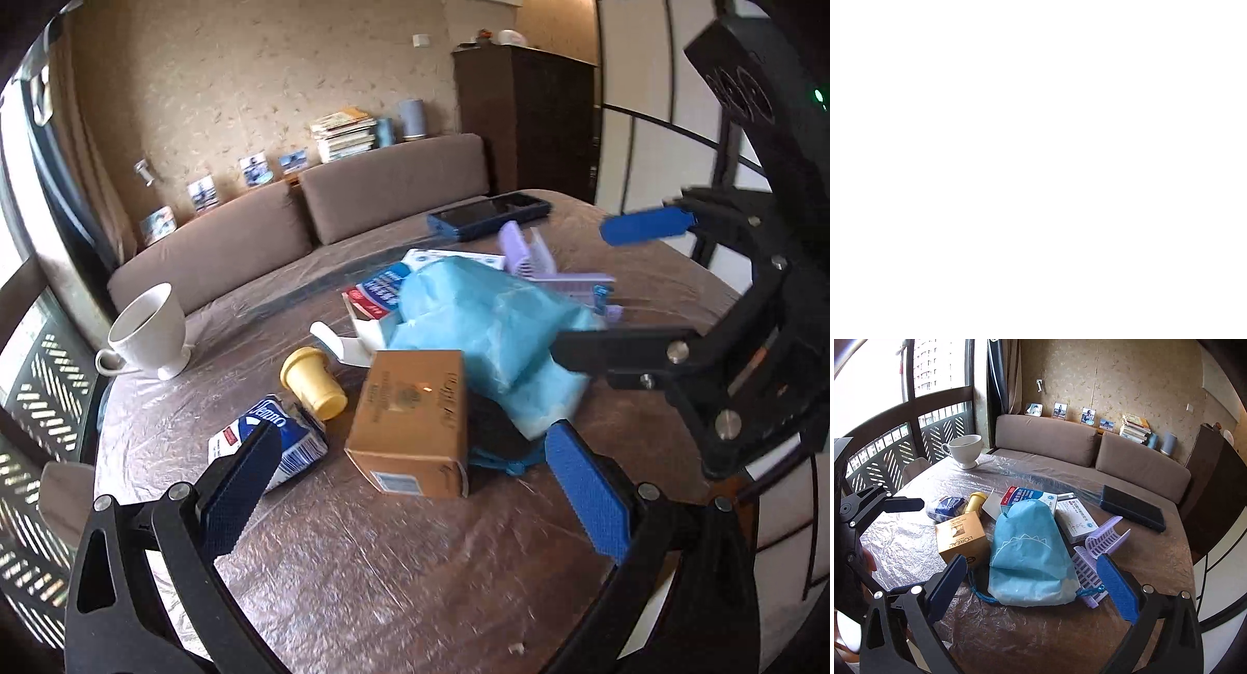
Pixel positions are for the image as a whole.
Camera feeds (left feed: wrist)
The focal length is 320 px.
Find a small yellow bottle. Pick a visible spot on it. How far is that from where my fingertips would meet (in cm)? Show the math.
Where the fingertips would meet: pixel (412, 421), depth ~ 13.1 cm
Small yellow bottle: pixel (314, 383), depth ~ 18.8 cm
Forward = object depth - fingertip depth = 18.8 - 13.1 = 5.7 cm
Right of the fingertips ~ -6.0 cm
Down from the fingertips ~ -0.7 cm
Straight-line distance = sqrt(forward**2 + right**2 + down**2) = sqrt(5.7**2 + (-6.0)**2 + (-0.7)**2) = 8.3 cm
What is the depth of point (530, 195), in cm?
39.3
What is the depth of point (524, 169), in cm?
141.1
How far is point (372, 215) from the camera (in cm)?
133.2
